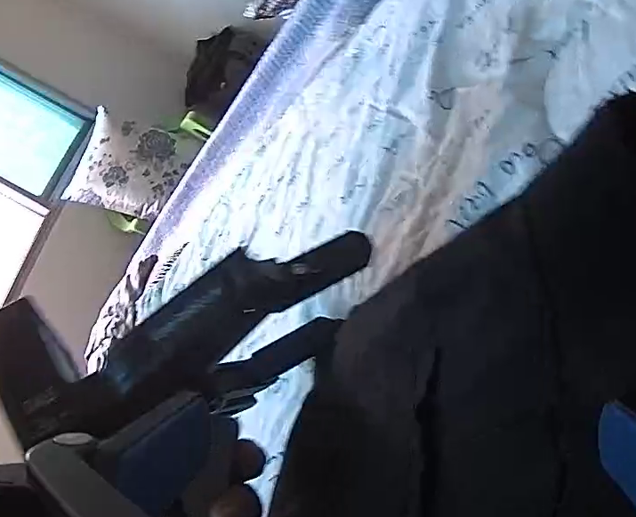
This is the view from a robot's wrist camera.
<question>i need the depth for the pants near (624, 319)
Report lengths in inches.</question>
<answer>Approximately 6 inches.</answer>
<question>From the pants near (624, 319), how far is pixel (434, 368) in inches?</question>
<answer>Approximately 3 inches.</answer>
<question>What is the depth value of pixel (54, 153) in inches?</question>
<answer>Approximately 111 inches.</answer>
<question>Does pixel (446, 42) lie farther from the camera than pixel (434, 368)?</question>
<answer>Yep.</answer>
